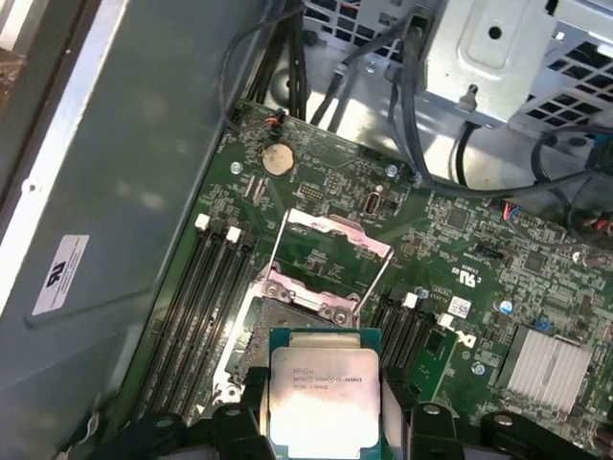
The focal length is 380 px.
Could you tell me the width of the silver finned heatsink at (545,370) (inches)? 1.8
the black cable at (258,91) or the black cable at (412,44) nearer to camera black cable at (412,44)
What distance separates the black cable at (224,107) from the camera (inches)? 9.2
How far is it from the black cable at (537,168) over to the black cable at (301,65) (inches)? 6.5
